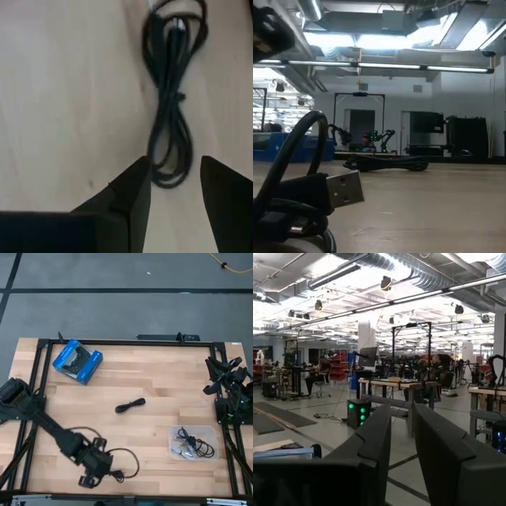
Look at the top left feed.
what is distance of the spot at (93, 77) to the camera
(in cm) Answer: 18.3cm
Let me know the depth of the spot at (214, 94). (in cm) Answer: 18.7cm
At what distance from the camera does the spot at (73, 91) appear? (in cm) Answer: 18.1cm
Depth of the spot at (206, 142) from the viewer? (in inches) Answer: 7.3in
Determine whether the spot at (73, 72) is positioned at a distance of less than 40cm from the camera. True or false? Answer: true
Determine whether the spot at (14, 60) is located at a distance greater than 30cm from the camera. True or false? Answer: false
